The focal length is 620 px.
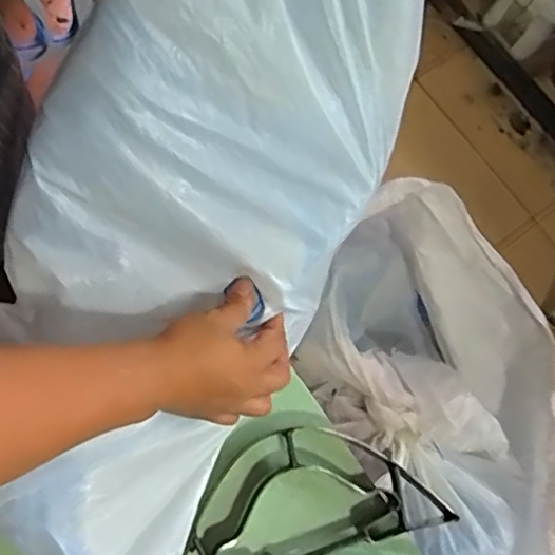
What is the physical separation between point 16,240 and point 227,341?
17.3 centimetres

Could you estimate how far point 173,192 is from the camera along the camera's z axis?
17.18 inches

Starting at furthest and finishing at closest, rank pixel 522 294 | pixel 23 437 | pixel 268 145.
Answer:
pixel 522 294 > pixel 268 145 > pixel 23 437

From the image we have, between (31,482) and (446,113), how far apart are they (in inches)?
58.90

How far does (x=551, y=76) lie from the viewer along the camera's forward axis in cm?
170.4

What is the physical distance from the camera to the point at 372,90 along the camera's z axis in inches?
18.57

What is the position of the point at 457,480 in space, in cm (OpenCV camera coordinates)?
(22.2, 25.1, 79.3)

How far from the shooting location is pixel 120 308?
472 millimetres

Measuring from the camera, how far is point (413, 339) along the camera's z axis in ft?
3.452

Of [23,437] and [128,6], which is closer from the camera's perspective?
[23,437]

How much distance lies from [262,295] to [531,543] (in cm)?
54.9

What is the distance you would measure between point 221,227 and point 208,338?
0.082 meters

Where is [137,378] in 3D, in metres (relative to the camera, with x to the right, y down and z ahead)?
(-0.089, 0.063, 0.388)

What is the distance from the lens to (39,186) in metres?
0.427

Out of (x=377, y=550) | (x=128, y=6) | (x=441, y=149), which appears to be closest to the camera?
(x=128, y=6)

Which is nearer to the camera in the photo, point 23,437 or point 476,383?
point 23,437

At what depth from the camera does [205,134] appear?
42.3 cm

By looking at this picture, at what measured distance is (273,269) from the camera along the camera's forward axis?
1.556 ft

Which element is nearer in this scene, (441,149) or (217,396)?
(217,396)

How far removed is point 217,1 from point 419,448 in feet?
1.988

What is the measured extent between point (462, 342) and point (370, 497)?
1.206 ft

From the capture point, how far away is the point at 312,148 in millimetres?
456

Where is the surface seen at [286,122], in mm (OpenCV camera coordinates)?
(6, -112, 439)
